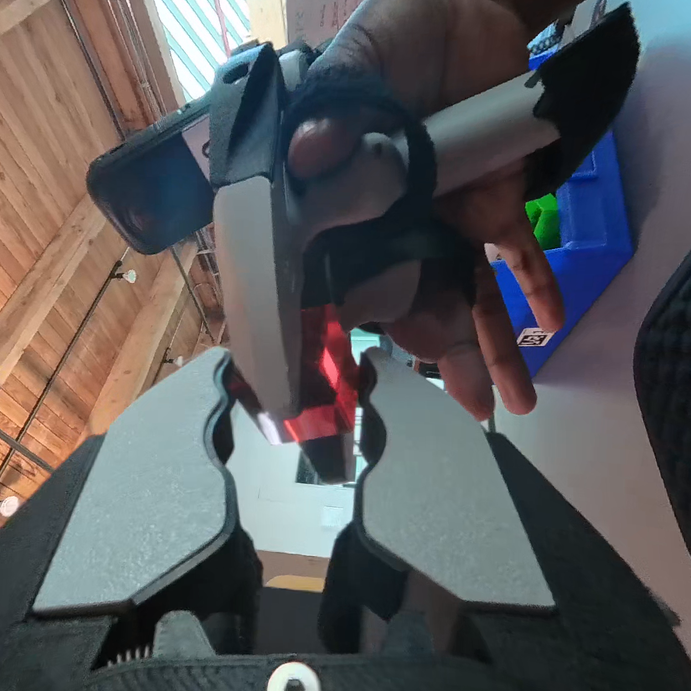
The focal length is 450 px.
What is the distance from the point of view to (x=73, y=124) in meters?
3.549

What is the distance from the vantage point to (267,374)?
9.1 centimetres

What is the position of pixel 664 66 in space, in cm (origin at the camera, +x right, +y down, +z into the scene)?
(21.0, -18.5, 34.9)

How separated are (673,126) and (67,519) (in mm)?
402

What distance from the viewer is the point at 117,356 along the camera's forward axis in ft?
13.390

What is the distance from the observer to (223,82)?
4.97 inches

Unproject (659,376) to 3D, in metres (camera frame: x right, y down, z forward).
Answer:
(0.175, 0.021, 0.277)

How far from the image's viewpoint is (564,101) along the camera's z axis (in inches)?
5.66

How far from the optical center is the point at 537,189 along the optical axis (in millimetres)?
174

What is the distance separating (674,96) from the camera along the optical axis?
33.4 cm

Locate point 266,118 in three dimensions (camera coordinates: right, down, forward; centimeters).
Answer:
(-2.2, -5.8, 12.0)

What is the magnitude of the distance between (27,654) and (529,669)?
0.063 m

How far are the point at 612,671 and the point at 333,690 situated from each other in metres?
0.035

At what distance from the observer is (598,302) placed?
16.34 inches

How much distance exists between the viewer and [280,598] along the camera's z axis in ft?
2.211

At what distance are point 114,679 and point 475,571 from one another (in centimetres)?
5.0
